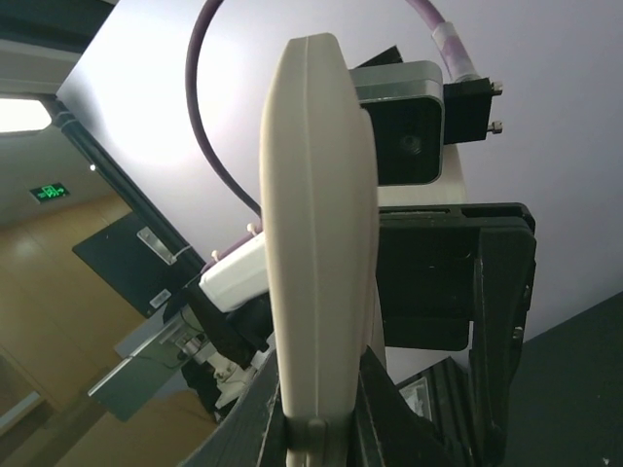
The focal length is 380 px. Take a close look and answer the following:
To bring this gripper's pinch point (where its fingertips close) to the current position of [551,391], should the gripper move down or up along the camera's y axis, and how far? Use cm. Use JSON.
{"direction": "down", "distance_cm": 19.4}

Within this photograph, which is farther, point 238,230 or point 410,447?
point 238,230

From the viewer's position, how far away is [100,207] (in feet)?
12.288

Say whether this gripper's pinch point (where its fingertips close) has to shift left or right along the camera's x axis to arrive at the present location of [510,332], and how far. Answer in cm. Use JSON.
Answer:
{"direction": "right", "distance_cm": 6.3}

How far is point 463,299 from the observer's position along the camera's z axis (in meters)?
0.175

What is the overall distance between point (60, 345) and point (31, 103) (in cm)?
340.5

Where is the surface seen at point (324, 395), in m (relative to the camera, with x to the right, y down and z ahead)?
(0.003, 0.029, 0.069)

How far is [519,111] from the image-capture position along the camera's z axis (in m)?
0.601

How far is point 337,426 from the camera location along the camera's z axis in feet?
0.239

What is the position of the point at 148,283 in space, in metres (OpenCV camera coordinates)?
(-0.367, 0.113, 0.875)

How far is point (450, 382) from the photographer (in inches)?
27.83

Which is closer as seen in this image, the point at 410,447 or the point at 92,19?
the point at 410,447

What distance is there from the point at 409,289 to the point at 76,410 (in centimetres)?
396.7

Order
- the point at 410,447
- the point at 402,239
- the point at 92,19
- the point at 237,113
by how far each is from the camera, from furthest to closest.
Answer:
the point at 92,19 → the point at 237,113 → the point at 402,239 → the point at 410,447

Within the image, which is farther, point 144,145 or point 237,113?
point 144,145

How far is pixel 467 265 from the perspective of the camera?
165mm

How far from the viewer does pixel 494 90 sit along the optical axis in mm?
131

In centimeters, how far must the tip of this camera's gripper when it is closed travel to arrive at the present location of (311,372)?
3.0

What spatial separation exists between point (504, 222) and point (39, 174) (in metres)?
4.340

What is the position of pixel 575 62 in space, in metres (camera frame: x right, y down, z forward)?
(0.401, -0.257, 0.564)

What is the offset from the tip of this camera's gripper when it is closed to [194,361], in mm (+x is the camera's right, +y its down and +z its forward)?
(-295, 294, 884)

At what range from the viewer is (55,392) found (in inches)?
128.26

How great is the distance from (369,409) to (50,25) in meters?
3.144

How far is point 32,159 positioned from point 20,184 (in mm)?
262

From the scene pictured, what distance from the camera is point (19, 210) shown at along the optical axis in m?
3.461

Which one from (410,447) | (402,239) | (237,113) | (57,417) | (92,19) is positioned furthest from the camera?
(57,417)

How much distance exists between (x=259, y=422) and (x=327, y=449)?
1.9 centimetres
